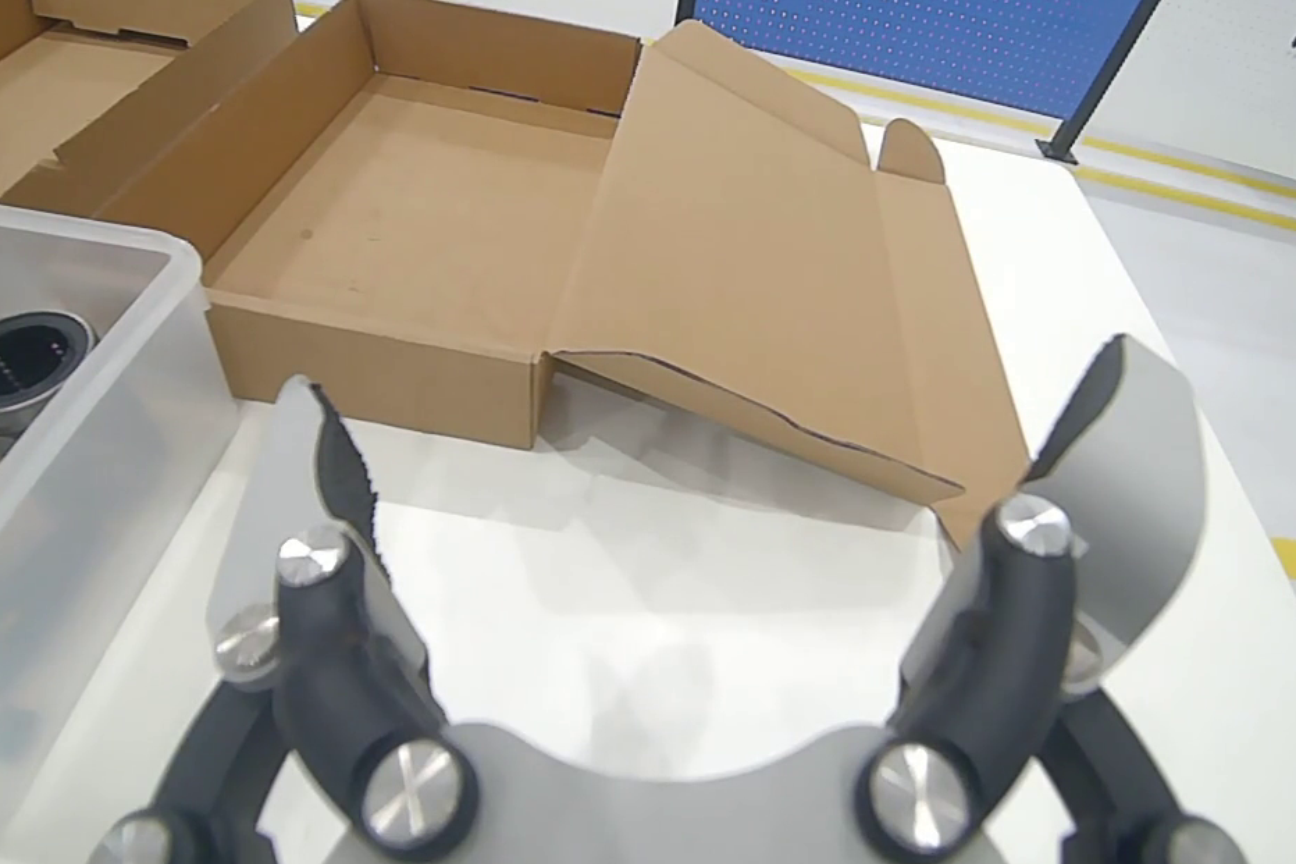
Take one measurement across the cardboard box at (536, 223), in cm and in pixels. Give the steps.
Real size: about 48.2 cm
Endpoints: (167, 148), (983, 314)
Apparent size = sqrt((983 - 167)^2 + (314 - 148)^2) = 833 px
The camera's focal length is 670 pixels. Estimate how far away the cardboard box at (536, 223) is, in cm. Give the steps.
Depth = focal length * real size / apparent size = 670 * 48.2 / 833 = 38.8 cm
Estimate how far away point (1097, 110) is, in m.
2.353
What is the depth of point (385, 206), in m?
0.414
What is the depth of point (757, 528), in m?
0.309
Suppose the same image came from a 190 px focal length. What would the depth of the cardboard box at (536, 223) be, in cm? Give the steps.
Depth = focal length * real size / apparent size = 190 * 48.2 / 833 = 11.0 cm
